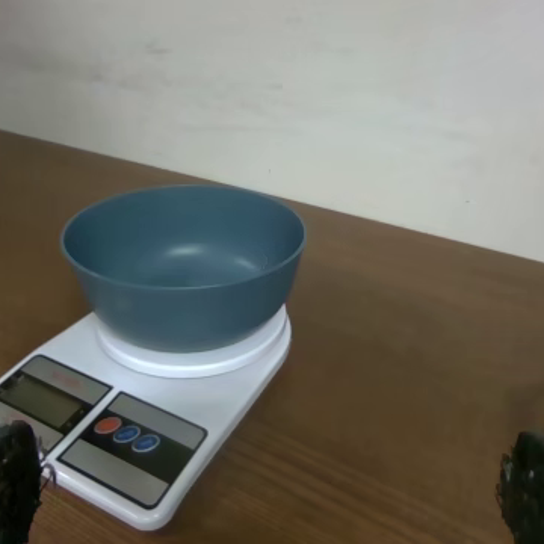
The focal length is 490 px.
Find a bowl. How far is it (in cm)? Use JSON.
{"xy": [183, 251], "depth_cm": 42.4}
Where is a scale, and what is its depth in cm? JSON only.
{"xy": [133, 410], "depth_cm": 30.4}
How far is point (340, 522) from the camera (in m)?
0.272
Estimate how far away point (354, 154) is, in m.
0.621
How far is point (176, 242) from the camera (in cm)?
42.2
